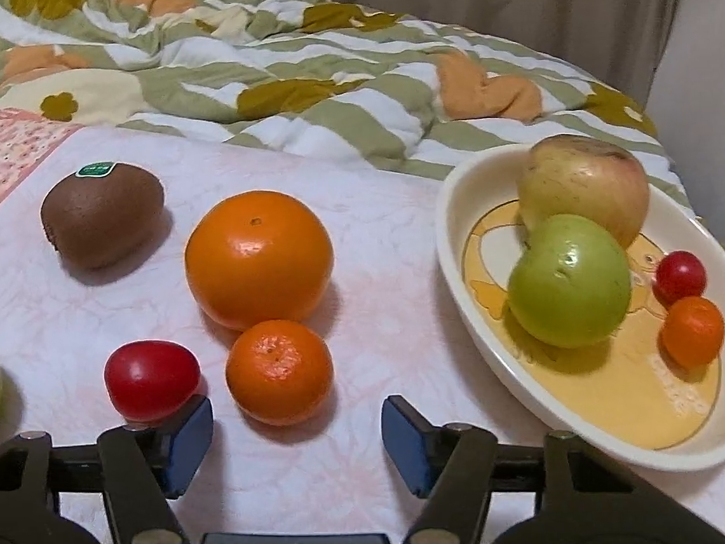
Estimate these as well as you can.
Would cropping away the left half of the photo leave the kiwi in it?
Answer:
No.
Would nudging the kiwi rightward in the camera's view give it more room from the small mandarin near (x=280, y=370)?
Answer:
No.
In the camera image, which one lacks the other on its left side: the red tomato near (x=152, y=379) or the small mandarin near (x=280, y=370)?
Answer:
The red tomato.
Sweeping a ruler's edge top-to-bottom across the picture, which object does it meet first, the kiwi or the small mandarin near (x=280, y=370)?
Answer:
The kiwi.
If objects in the photo were listed from top to bottom, which of the red tomato near (x=152, y=379) or the kiwi would come later?
Answer:
The red tomato.
